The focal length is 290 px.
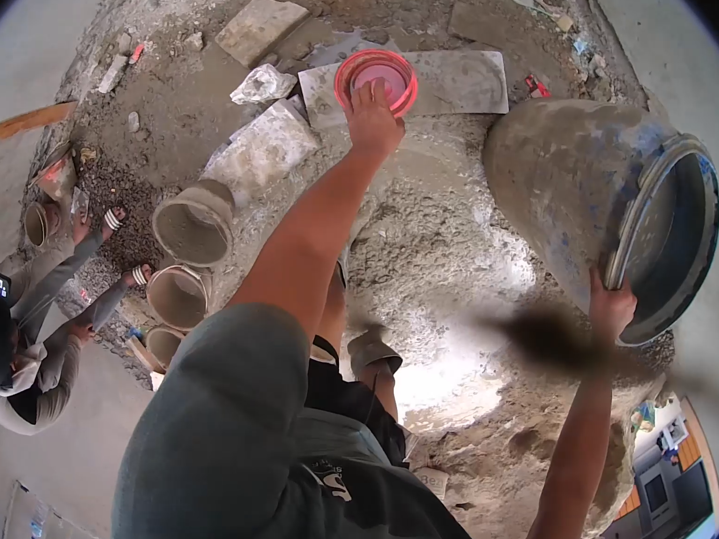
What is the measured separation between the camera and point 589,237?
0.356 metres

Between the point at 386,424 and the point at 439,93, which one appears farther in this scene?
the point at 439,93

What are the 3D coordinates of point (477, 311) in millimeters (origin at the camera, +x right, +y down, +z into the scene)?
(573, 198, 1304)

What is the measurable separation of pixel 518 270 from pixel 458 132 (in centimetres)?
68.3

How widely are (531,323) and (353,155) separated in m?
1.385

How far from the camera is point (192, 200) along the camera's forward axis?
698 mm

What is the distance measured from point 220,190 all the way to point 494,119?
35.49 inches

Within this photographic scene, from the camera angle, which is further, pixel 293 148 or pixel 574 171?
pixel 293 148

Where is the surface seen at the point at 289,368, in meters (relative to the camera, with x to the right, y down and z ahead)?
(-0.044, 0.063, 0.172)

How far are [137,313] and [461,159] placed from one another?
192.6 centimetres

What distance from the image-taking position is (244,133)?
76.6 centimetres

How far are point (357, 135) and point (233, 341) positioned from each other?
14.93 inches

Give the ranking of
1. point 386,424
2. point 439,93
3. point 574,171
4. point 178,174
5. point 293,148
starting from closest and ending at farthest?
point 574,171 → point 386,424 → point 439,93 → point 293,148 → point 178,174

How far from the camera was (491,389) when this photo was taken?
165.6cm

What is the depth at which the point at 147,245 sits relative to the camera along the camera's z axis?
117.9 centimetres

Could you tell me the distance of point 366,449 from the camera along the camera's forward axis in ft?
1.234

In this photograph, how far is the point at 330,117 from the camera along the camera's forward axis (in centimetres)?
76.7

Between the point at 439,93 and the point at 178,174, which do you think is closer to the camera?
the point at 439,93

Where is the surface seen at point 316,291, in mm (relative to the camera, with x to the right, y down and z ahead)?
(-37, 19, 250)

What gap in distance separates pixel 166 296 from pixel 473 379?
5.722 feet

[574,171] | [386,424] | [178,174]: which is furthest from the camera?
[178,174]

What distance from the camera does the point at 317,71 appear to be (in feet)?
2.256

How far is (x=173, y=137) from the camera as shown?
2.978 feet
